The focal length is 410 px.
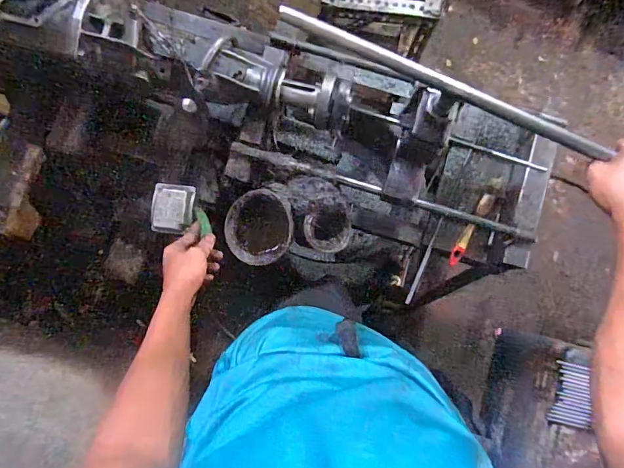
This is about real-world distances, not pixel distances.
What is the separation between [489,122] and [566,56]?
948 mm

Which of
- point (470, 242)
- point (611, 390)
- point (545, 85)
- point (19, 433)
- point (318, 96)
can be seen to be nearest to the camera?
point (611, 390)

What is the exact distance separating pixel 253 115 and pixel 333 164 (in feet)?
0.490

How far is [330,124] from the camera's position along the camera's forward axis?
0.656 m

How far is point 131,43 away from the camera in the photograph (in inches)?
24.21

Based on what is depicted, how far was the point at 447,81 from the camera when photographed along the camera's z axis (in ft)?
1.654

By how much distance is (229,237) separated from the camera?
70.9 centimetres

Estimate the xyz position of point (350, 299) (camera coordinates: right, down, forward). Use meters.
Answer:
(0.070, 0.119, 0.756)

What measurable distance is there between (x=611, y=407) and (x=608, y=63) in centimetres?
152.8

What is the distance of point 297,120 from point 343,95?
81 millimetres

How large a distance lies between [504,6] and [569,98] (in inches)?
15.56

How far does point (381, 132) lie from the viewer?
25.87 inches

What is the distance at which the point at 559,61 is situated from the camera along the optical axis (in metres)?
1.425

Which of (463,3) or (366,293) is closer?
(366,293)

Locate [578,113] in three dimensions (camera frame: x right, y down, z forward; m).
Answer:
(0.939, -0.424, 1.461)

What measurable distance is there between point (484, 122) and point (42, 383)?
1222 millimetres

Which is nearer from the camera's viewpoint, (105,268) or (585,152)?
(585,152)

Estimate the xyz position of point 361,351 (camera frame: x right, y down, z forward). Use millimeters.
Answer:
(51, 121, 426)

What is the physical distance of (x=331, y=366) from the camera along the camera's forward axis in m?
0.411

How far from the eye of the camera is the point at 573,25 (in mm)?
1386

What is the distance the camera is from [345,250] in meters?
0.740

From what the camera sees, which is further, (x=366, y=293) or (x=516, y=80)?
(x=516, y=80)

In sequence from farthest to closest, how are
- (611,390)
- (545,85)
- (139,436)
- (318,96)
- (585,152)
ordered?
(545,85) > (318,96) > (585,152) > (139,436) > (611,390)
